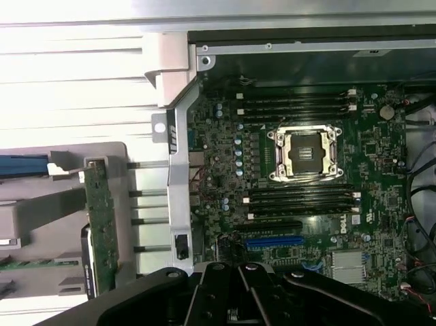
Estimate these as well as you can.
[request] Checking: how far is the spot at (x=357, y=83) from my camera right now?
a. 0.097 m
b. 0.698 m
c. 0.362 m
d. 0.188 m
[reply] c.
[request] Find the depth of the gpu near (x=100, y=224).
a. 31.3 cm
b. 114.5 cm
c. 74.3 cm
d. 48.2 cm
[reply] a.
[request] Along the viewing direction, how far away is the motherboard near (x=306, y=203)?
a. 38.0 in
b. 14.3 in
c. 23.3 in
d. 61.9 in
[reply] b.
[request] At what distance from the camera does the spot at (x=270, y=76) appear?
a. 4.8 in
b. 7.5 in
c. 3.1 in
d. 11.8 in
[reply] d.
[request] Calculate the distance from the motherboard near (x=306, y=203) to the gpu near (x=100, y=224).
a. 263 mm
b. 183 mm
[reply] a.
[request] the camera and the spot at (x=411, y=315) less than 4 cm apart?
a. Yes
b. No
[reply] b.
